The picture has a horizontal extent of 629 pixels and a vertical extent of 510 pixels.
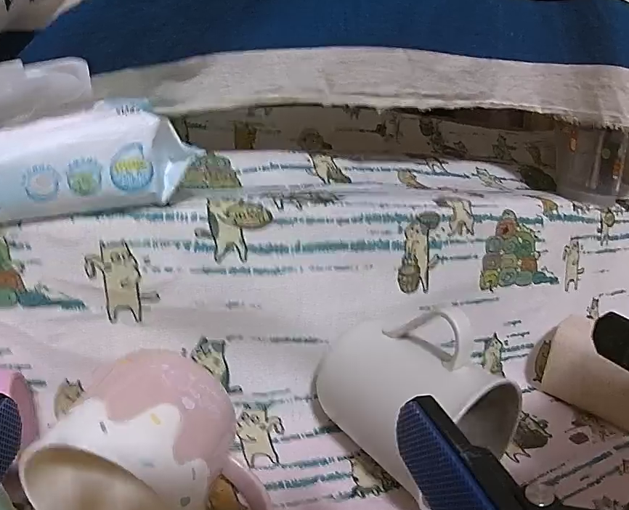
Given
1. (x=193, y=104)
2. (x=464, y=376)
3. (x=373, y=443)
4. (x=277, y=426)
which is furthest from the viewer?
(x=193, y=104)

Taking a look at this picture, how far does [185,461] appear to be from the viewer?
0.537 ft

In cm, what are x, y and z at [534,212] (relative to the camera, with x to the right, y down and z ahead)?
(19.4, -3.6, 35.5)

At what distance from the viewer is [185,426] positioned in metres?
0.177

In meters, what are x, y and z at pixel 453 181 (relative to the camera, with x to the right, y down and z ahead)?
(0.136, -0.070, 0.413)

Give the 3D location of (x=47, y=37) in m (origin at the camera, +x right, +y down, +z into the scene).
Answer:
(-0.175, -0.156, 0.242)

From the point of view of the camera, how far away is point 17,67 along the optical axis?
19.5 cm

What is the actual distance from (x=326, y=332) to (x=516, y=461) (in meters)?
0.165

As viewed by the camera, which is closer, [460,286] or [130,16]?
[130,16]

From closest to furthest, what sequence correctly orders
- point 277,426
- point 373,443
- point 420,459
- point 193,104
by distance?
point 420,459
point 373,443
point 277,426
point 193,104

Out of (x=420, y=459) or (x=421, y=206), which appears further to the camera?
(x=421, y=206)

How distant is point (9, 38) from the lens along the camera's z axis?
0.793ft

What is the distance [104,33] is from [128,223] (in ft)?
0.466

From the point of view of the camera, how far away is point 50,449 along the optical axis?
14.3 centimetres

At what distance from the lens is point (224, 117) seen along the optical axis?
38.7cm

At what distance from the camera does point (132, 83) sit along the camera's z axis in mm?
290

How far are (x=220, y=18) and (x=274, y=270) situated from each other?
19.0 cm

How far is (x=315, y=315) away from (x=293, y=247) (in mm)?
48

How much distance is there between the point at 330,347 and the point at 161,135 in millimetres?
173

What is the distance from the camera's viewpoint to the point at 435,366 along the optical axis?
23.5 centimetres

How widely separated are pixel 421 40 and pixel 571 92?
16.4 cm

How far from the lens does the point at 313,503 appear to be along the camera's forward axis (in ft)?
0.742
